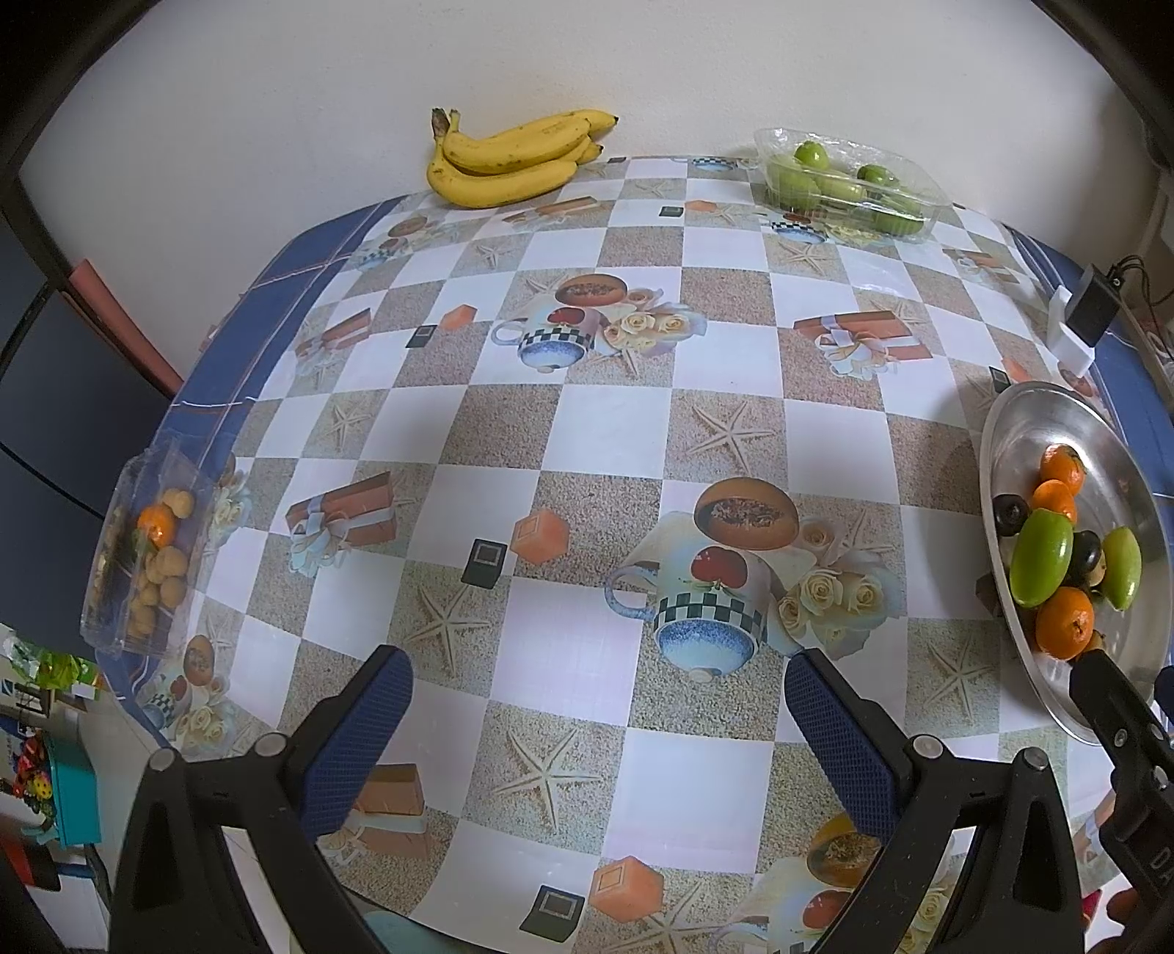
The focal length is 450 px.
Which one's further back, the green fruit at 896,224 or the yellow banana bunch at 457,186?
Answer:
the yellow banana bunch
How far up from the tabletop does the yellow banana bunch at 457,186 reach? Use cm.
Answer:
5.8cm
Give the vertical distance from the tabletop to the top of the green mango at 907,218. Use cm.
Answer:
4.4cm
